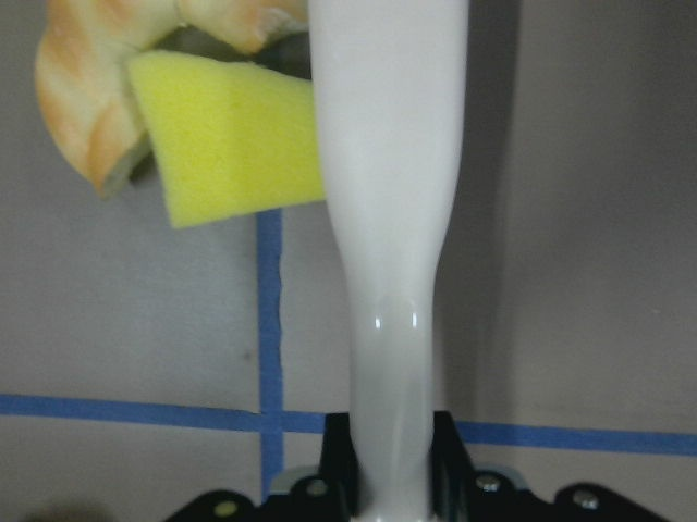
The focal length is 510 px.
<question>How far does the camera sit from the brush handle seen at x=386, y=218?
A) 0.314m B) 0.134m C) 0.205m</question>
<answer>B)</answer>
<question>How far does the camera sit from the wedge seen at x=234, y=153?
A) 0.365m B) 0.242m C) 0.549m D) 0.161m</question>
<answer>D)</answer>
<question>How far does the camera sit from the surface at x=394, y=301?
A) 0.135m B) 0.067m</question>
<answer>A)</answer>
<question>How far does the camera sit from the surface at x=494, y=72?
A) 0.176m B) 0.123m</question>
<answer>A)</answer>
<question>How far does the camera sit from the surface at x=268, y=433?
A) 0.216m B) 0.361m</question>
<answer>A)</answer>
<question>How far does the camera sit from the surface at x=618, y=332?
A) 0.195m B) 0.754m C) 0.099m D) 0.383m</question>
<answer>A)</answer>
